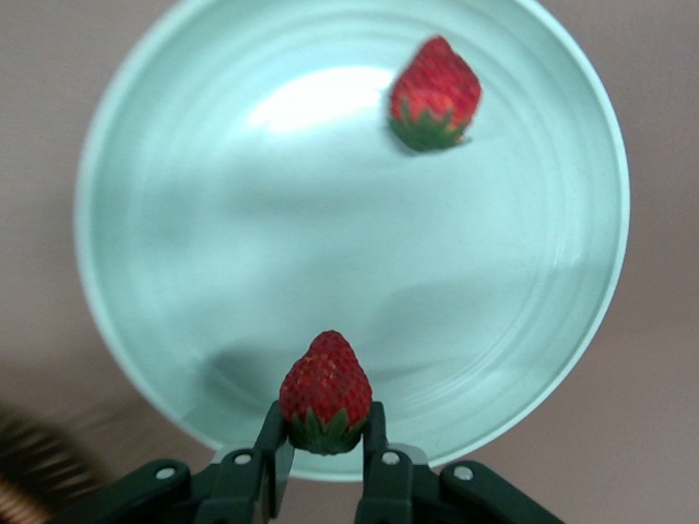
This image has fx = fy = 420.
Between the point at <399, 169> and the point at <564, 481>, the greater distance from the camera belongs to the point at <564, 481>.
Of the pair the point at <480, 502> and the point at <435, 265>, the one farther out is the point at <435, 265>.
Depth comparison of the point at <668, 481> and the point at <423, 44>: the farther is the point at <668, 481>.
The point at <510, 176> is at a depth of seventeen centimetres.
